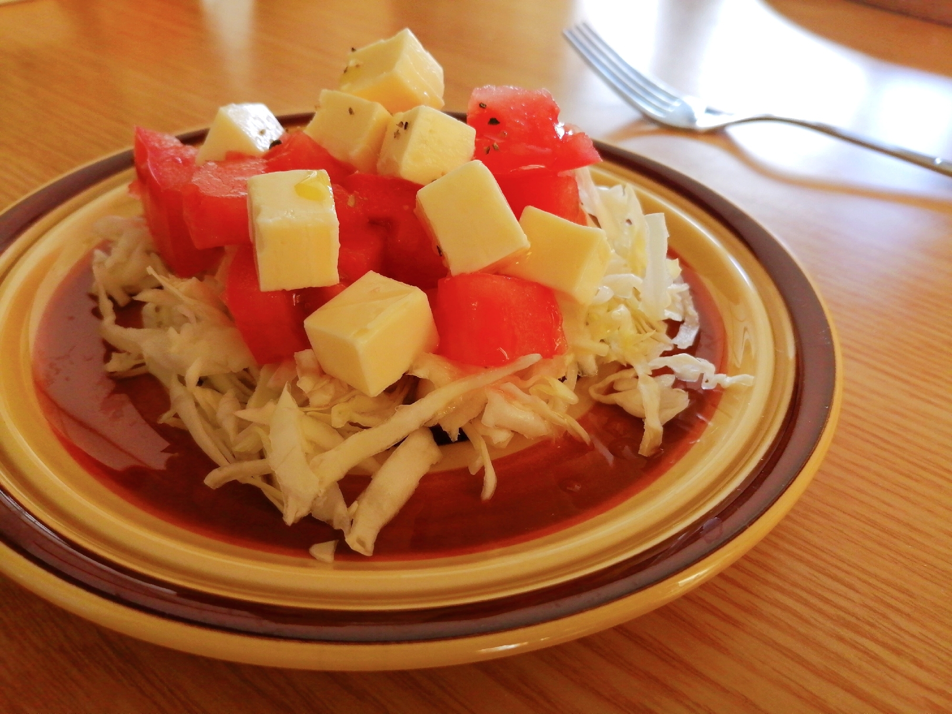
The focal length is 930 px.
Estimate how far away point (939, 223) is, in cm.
26.7
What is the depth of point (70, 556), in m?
0.137
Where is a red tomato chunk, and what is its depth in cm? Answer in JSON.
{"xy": [167, 199], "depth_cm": 19.0}
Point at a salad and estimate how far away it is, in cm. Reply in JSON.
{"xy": [391, 291], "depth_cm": 16.8}
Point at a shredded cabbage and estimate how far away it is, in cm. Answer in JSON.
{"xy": [453, 397], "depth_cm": 17.3}
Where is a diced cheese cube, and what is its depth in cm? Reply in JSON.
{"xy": [372, 332], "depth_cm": 15.9}
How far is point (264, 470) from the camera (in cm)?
16.2
